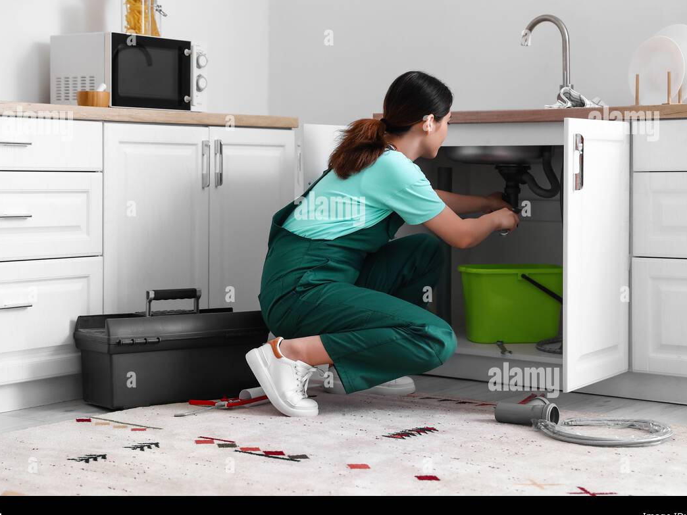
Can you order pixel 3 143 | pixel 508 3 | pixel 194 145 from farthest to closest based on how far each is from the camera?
pixel 508 3, pixel 194 145, pixel 3 143

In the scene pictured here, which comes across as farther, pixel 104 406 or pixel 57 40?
pixel 57 40

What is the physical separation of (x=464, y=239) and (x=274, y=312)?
56cm

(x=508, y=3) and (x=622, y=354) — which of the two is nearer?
(x=622, y=354)

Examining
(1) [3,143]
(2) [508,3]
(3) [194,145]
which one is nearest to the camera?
(1) [3,143]

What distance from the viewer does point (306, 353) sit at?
8.94ft

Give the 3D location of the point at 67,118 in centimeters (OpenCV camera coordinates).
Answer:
(-78, -39, 288)

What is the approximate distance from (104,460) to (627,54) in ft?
7.43

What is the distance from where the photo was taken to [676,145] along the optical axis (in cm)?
285

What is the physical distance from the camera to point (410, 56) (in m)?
4.07

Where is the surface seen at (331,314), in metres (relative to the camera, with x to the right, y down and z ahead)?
(-0.03, 0.15, 2.74)

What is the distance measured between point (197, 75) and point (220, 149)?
38cm

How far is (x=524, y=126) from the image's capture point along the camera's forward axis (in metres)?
2.99

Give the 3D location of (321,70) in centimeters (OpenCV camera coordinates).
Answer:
(-9, -79, 433)

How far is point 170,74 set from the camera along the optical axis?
11.3 feet

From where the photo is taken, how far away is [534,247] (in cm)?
362

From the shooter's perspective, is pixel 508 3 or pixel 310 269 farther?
pixel 508 3

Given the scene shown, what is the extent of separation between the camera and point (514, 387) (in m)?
3.16

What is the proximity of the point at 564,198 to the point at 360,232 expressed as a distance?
1.88ft

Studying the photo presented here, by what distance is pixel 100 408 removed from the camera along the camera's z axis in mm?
2854

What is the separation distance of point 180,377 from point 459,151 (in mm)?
1072

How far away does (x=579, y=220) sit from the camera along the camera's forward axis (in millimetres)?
2665

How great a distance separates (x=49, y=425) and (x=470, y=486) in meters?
1.13
